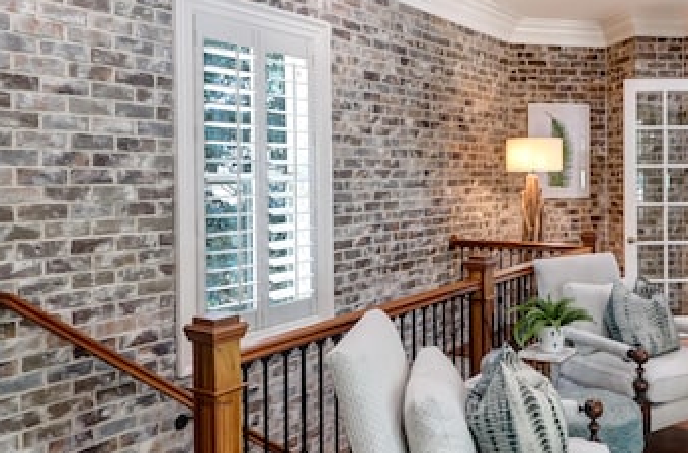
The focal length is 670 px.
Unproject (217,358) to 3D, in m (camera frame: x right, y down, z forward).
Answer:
(-0.35, 0.38, 2.11)

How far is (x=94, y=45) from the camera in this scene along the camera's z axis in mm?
3130

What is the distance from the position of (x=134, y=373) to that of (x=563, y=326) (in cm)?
202

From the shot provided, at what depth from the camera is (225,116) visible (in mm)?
3687

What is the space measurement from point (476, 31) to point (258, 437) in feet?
12.3

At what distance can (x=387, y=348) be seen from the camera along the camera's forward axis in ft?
7.51

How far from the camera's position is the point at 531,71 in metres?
6.02

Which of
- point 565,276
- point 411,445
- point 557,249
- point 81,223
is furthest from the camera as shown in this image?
point 557,249

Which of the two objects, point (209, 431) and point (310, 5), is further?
point (310, 5)

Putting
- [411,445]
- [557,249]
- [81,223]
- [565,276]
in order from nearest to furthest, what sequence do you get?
[411,445], [81,223], [565,276], [557,249]

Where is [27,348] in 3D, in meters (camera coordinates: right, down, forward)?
(-1.21, 0.47, 2.96)

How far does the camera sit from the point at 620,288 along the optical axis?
363 centimetres

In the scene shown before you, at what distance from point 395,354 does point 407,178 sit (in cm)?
278

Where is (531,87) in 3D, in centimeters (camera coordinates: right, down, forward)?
(175, -129, 602)

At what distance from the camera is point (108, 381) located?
321cm

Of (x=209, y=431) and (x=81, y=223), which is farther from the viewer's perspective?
(x=81, y=223)

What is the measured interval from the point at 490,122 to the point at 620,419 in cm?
342

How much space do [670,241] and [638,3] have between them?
208 centimetres

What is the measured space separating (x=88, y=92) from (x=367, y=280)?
7.22 ft

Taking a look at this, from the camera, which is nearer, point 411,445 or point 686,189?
point 411,445

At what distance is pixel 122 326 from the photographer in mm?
3284

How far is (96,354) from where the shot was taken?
2.79 meters

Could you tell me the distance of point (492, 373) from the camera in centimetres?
212
